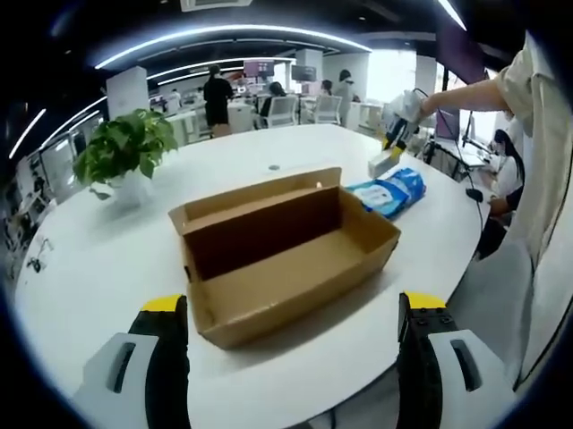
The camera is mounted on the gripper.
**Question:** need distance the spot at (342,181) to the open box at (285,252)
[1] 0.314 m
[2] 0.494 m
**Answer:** 1

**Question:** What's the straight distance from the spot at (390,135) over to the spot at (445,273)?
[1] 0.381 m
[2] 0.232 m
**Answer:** 1

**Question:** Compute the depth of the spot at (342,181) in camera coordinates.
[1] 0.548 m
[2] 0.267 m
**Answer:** 1

